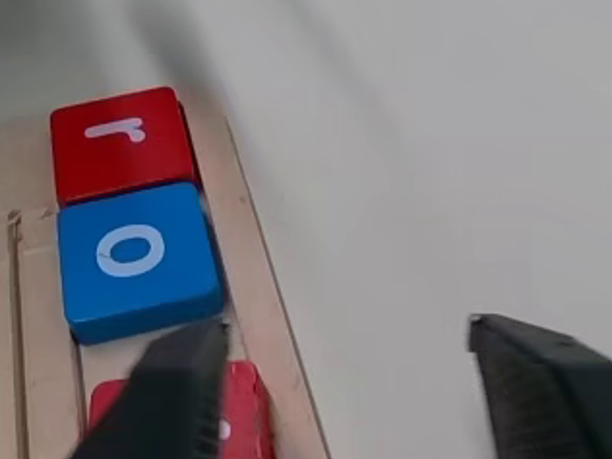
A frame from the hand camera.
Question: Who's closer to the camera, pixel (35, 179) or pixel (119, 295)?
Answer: Should be pixel (119, 295).

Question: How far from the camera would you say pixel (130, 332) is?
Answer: I'd estimate 140 mm.

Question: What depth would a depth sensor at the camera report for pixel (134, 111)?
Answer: The camera is 170 mm from pixel (134, 111).

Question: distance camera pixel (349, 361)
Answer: It's 145 mm away.

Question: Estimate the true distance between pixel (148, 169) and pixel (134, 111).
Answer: approx 19 mm

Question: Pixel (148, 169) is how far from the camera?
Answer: That's 158 mm.

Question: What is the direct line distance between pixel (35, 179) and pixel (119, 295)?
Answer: approx 46 mm

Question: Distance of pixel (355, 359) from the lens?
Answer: Estimated at 146 mm.

